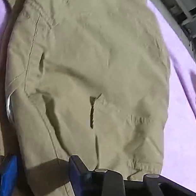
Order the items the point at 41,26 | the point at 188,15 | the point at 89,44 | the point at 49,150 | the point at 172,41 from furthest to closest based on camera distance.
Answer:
1. the point at 188,15
2. the point at 172,41
3. the point at 89,44
4. the point at 41,26
5. the point at 49,150

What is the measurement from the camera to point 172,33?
598mm

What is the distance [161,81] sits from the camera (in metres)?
0.33

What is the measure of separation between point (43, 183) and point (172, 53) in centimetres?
45.2

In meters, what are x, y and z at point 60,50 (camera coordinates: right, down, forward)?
(-0.035, -0.045, 0.218)

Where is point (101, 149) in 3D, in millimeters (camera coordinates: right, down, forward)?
(4, 45, 206)

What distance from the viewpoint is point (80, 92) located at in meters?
0.22

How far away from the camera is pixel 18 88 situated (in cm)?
17.1

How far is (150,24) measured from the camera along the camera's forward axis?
0.37 metres

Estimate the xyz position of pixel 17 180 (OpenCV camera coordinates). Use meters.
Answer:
(-0.054, 0.057, 0.149)

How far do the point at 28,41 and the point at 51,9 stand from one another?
54mm

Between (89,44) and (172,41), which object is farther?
(172,41)

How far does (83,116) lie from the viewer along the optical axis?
0.699 ft

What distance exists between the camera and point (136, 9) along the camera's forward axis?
374mm

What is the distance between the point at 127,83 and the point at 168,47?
0.29 m

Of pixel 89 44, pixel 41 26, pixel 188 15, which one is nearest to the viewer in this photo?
pixel 41 26

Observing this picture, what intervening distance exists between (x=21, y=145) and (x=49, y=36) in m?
0.11

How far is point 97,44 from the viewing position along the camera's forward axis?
0.27 meters

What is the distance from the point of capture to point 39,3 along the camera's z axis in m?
0.21

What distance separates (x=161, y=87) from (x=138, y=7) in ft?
0.48

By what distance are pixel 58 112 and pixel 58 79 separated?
0.125 feet

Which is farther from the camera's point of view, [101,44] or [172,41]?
[172,41]
